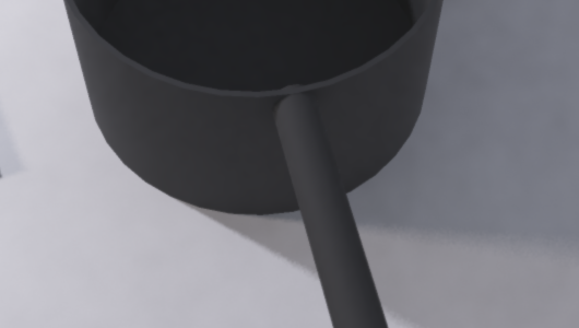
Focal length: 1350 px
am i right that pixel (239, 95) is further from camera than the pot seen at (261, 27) No.
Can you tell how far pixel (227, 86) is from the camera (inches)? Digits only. 30.0
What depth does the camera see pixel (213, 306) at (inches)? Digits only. 27.4
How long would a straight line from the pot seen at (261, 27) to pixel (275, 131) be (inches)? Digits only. 5.8
